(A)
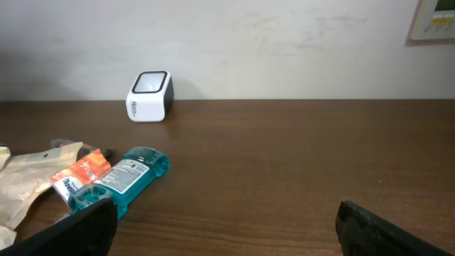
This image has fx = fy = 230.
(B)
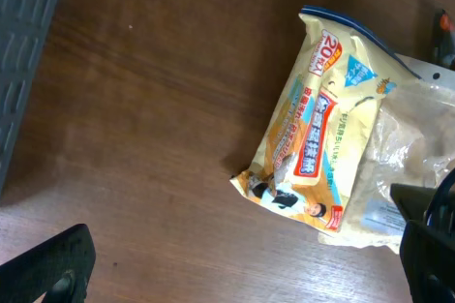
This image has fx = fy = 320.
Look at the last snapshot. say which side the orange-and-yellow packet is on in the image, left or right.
right
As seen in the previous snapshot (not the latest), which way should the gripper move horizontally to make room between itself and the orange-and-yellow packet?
right
